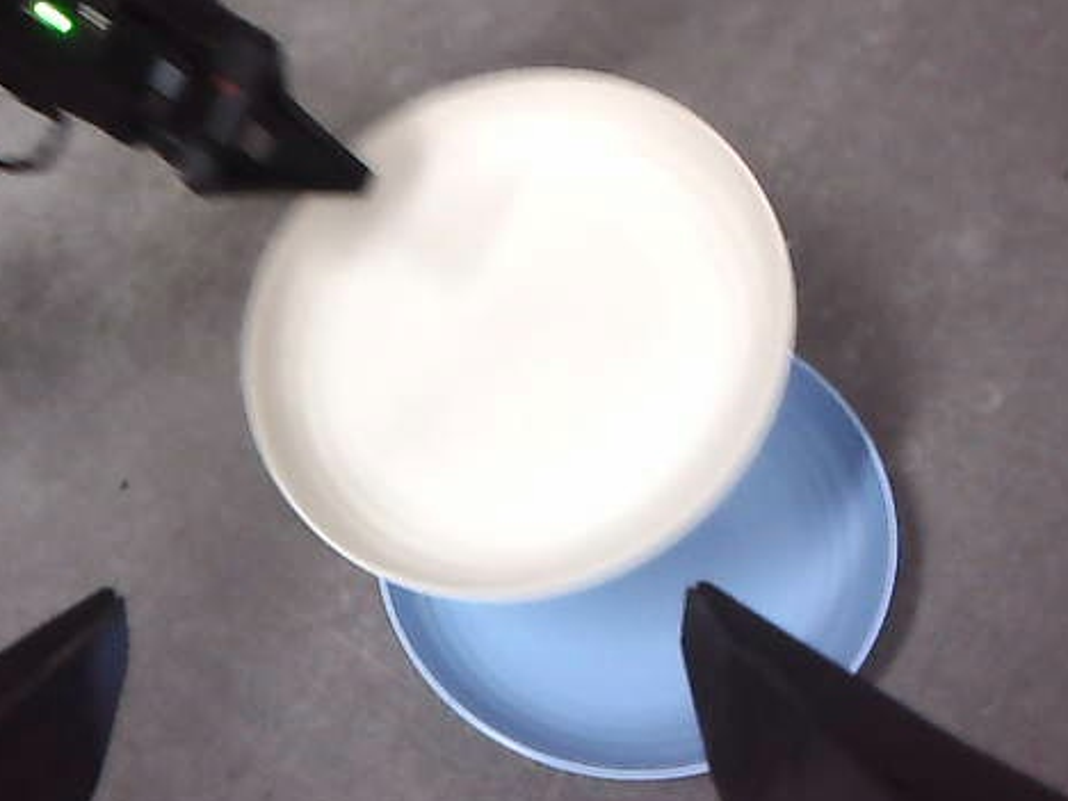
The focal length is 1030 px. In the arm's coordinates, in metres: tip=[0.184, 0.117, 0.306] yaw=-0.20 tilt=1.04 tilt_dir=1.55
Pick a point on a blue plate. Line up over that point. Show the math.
Blue plate: pixel (571, 678)
Going straight down, the gripper lands: below the picture
Offset right in the picture ≈ -0.010 m
Offset up in the picture ≈ 0.094 m
Picture right, in the arm's axes = (cos(yaw), sin(yaw)) = (cos(-0.20), sin(-0.20)) = (0.980, -0.199)
Picture up, in the arm's axes = (-sin(yaw), cos(yaw)) = (0.199, 0.980)
Move = offset right × picture right + offset up × picture up = -0.010 × (0.980, -0.199) + 0.094 × (0.199, 0.980) = (0.009, 0.094) m
Goal = tip + move = (0.184, 0.117) + (0.009, 0.094) = (0.193, 0.211) m
Length of the move = √(0.009² + 0.094²) = 0.094 m
Lined up to begin with (within 0.02 m)? 0.094 ≥ 0.02, so no
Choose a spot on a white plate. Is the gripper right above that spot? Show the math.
White plate: pixel (519, 354)
Going straight down, the gripper lands: below the picture
Offset right in the picture ≈ -0.008 m
Offset up in the picture ≈ 0.177 m
Picture right, in the arm's axes = (cos(yaw), sin(yaw)) = (cos(-0.20), sin(-0.20)) = (0.980, -0.199)
Picture up, in the arm's axes = (-sin(yaw), cos(yaw)) = (0.199, 0.980)
Move = offset right × picture right + offset up × picture up = -0.008 × (0.980, -0.199) + 0.177 × (0.199, 0.980) = (0.027, 0.175) m
Goal = tip + move = (0.184, 0.117) + (0.027, 0.175) = (0.211, 0.292) m
Length of the move = √(0.027² + 0.175²) = 0.177 m
Lined up (within 0.02 m)? 0.177 ≥ 0.02, so no
